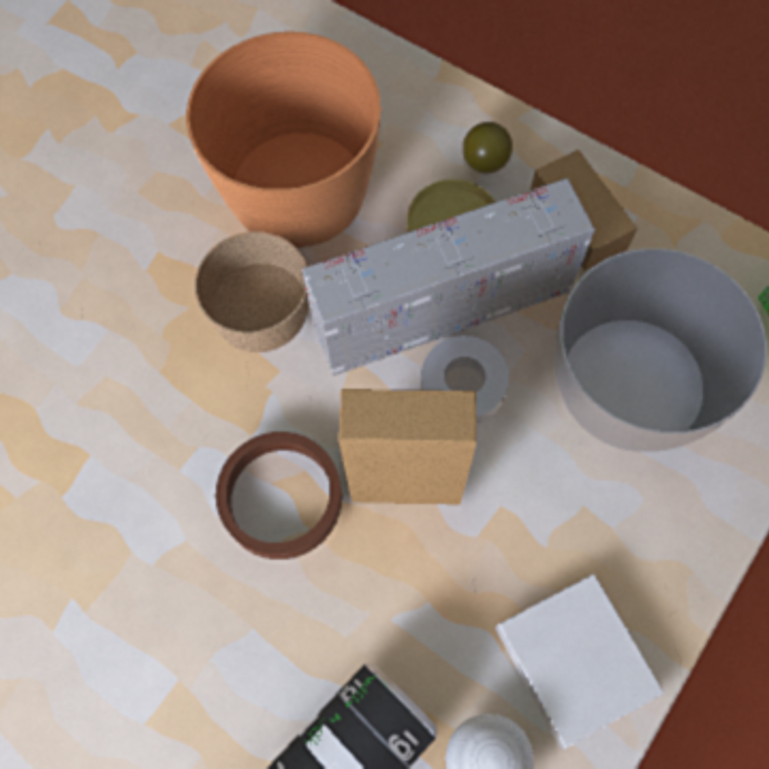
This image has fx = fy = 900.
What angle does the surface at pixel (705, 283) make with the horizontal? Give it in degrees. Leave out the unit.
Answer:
87
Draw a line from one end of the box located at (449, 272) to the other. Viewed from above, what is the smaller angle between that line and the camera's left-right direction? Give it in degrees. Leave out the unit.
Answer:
21
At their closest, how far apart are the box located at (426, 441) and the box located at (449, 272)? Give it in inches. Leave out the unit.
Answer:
2.8
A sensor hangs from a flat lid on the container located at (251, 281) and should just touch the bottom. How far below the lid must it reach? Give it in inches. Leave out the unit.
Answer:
1.6
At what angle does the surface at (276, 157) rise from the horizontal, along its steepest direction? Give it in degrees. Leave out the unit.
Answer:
0
